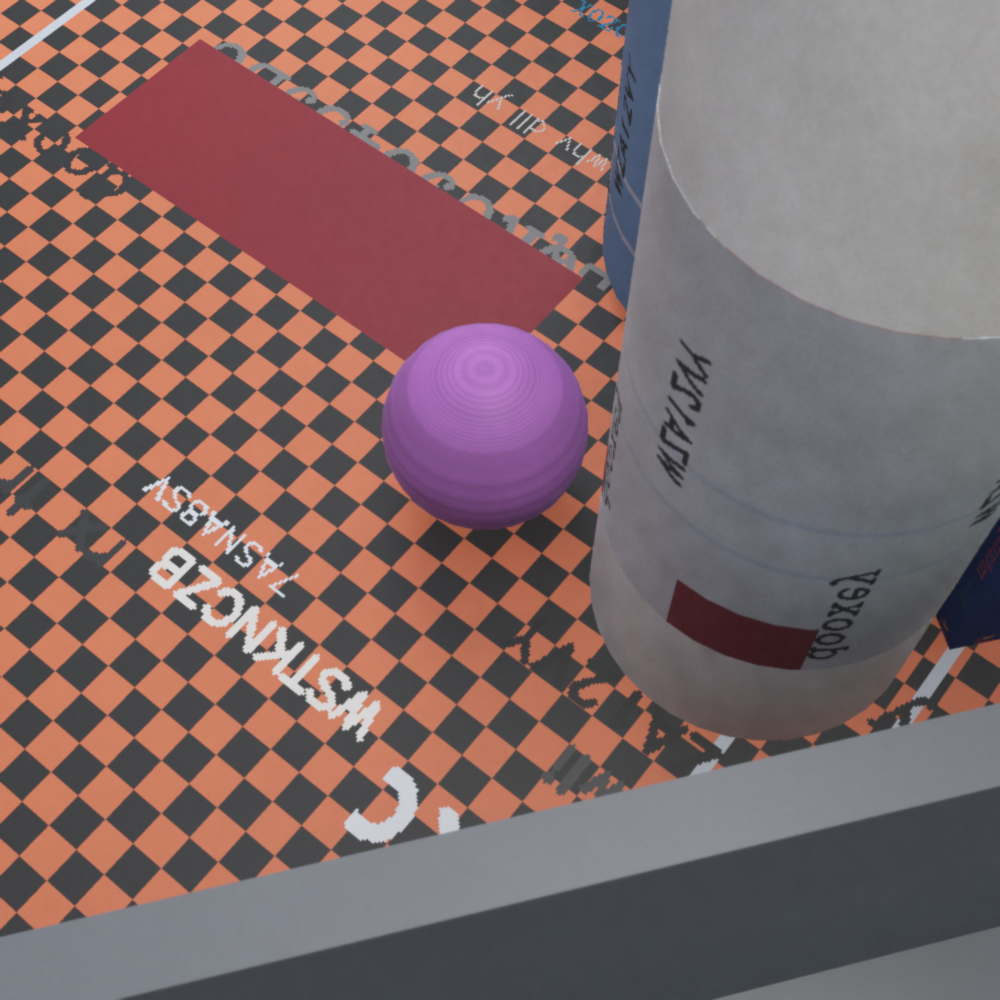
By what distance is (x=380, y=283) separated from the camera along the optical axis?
14.94 inches

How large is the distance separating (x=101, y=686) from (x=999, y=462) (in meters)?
0.20

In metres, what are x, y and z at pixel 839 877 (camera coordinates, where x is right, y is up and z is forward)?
(0.051, -0.056, 0.215)

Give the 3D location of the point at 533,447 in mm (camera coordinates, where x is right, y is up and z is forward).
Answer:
(7, 11, 310)

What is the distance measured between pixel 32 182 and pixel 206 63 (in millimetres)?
63

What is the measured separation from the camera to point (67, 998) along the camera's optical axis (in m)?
0.17

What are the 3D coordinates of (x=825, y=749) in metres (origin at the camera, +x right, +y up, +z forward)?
(0.043, -0.033, 0.192)

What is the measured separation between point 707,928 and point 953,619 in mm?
127

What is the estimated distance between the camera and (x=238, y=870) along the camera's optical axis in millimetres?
303

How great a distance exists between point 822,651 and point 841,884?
0.06 metres

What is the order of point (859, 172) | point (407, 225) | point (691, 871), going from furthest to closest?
point (407, 225), point (691, 871), point (859, 172)

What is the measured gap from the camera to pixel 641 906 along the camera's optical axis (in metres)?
0.20

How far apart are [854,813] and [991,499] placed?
0.239 feet

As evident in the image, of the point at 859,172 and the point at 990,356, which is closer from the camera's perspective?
the point at 859,172

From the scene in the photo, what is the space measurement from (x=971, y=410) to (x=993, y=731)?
4.5 centimetres

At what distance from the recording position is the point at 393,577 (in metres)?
0.34

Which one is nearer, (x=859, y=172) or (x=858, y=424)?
(x=859, y=172)

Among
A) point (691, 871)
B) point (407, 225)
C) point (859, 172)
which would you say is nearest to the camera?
point (859, 172)

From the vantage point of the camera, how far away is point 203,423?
0.36 metres

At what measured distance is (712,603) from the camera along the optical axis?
27.0 centimetres

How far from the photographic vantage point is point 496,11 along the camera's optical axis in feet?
1.41

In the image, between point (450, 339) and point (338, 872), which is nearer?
point (338, 872)

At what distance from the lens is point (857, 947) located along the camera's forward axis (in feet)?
0.90
